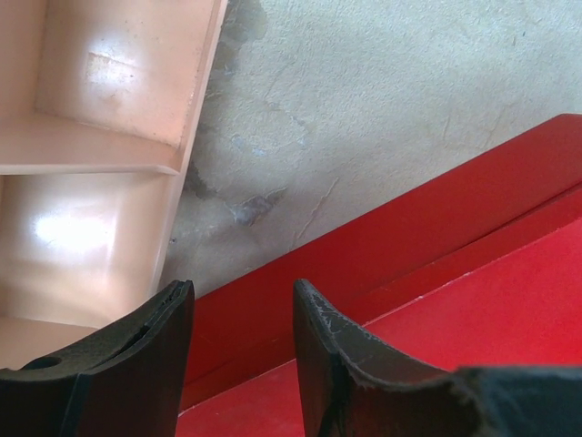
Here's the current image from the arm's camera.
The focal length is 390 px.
Query: How far back from the lens is the point at (414, 77)? No need to be exact.
Result: 188 mm
Query: I need the actual distance from the point at (306, 385) to the point at (15, 261), not the on-screen one. No need to be exact.
Result: 120 mm
Query: I'd like the distance from the camera to the point at (15, 261). No need to be exact.
Result: 142 mm
